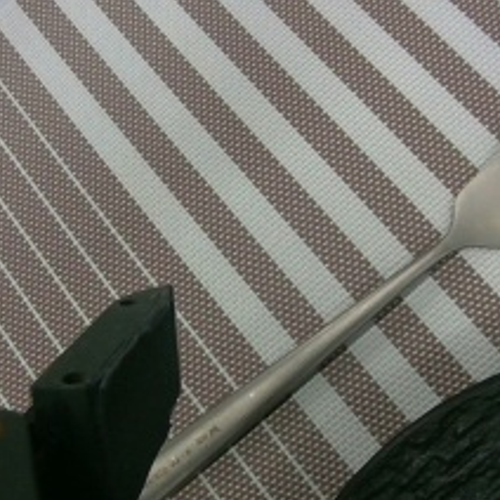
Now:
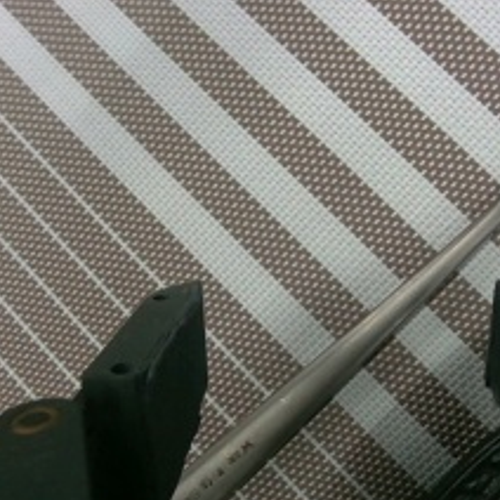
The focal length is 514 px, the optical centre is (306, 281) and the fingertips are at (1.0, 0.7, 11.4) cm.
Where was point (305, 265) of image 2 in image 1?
[279, 283]
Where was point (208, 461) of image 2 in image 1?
[178, 443]
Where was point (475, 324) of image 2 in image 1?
[413, 342]
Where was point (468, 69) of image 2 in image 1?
[420, 144]
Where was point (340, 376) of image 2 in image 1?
[299, 377]
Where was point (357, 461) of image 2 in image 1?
[305, 452]
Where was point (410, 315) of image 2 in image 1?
[360, 331]
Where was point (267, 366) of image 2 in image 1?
[239, 365]
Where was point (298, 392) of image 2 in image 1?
[262, 388]
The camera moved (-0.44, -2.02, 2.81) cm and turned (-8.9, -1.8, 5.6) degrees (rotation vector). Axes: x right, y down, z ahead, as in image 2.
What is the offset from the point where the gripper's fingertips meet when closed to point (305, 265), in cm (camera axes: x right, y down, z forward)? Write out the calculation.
In image 1: (279, 283)
Lens distortion: small
Without the rotation = (279, 283) rotated by (8.9, 1.8, -5.6) degrees = (291, 205)
Parallax in y = 205 − 265 = -60 px
Pixels from centre = 205 − 281 = -76 px
Depth = (focal length × move down − pixels from centre × move ahead) ÷ parallax = (514 × (-2.02) − (-76) × 2.81) ÷ (-60) = (-1038.28 − (-213.56)) ÷ (-60) = -824.72 ÷ (-60) = 13.7 cm
Right of the camera = (x − centre x) × depth ÷ focal length = (305 − 306) × 13.7 ÷ 514 = 0.0 cm
Down from the camera = (y − centre y) × depth ÷ focal length = (265 − 281) × 13.7 ÷ 514 = -0.4 cm
From the fingertips = (right, down, depth) − fingertips = (0.0, -0.4, 13.7) − (1.0, 0.7, 11.4) = (-1.0, -1.1, 2.3) cm
If I closed now, would that point be between the fingertips? no
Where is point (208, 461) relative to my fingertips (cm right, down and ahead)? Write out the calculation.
In image 1: (178, 443)
Lens distortion: small
Without the rotation = (178, 443) rotated by (8.9, 1.8, -5.6) degrees = (211, 368)
Parallax in y = 368 − 461 = -93 px
Pixels from centre = 368 − 281 = 87 px
Depth = (focal length × move down − pixels from centre × move ahead) ÷ parallax = (514 × (-2.02) − 87 × 2.81) ÷ (-93) = (-1038.28 − 244.47) ÷ (-93) = -1282.75 ÷ (-93) = 13.8 cm
Right of the camera = (x − centre x) × depth ÷ focal length = (208 − 306) × 13.8 ÷ 514 = -2.6 cm
Down from the camera = (y − centre y) × depth ÷ focal length = (461 − 281) × 13.8 ÷ 514 = 4.8 cm
From the fingertips = (right, down, depth) − fingertips = (-2.6, 4.8, 13.8) − (1.0, 0.7, 11.4) = (-3.6, 4.1, 2.4) cm
If I closed now, would that point be between the fingertips? no
